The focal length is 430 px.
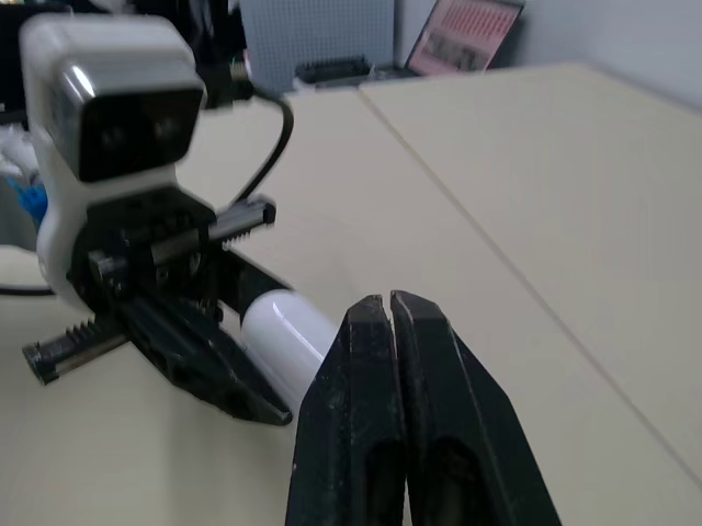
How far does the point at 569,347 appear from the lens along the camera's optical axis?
0.271m

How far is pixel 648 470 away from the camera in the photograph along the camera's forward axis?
21.1 cm

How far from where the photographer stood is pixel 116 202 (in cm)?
15.8

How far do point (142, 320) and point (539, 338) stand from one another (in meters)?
0.237

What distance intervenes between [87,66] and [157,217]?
0.051m

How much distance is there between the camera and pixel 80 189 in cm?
15.4

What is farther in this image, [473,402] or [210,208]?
[210,208]

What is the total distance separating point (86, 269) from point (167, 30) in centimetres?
8.8

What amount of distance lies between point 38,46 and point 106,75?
2.3 cm

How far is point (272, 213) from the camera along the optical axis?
0.641 feet

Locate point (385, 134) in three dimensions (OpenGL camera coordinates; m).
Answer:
(0.040, 0.160, -0.528)

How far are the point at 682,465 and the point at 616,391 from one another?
44mm

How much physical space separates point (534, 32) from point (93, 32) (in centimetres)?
94.4

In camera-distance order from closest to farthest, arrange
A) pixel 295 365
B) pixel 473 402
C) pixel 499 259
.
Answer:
pixel 473 402 → pixel 295 365 → pixel 499 259

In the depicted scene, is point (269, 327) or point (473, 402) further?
point (269, 327)

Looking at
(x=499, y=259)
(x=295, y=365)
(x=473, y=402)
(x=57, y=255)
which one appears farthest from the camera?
(x=499, y=259)

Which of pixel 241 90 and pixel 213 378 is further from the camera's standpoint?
pixel 241 90

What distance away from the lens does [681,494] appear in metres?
0.203

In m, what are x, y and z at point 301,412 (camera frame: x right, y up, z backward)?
(-0.008, -0.022, -0.064)

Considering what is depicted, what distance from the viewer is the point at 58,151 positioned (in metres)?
0.145

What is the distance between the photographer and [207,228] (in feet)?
0.541

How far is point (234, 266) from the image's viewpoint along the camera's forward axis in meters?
0.171

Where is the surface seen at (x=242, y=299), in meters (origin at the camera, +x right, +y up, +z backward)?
(-0.042, -0.013, -0.165)
